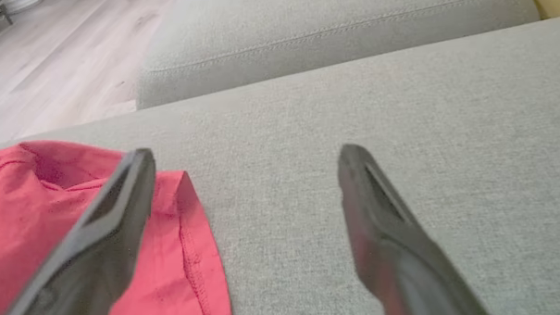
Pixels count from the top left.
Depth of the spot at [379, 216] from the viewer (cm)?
9
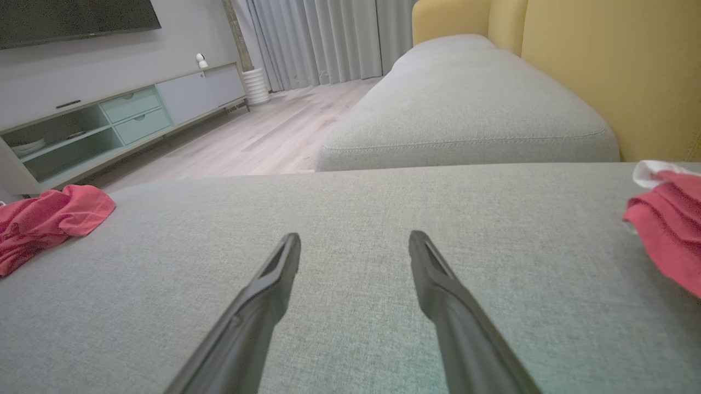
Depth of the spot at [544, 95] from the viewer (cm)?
53
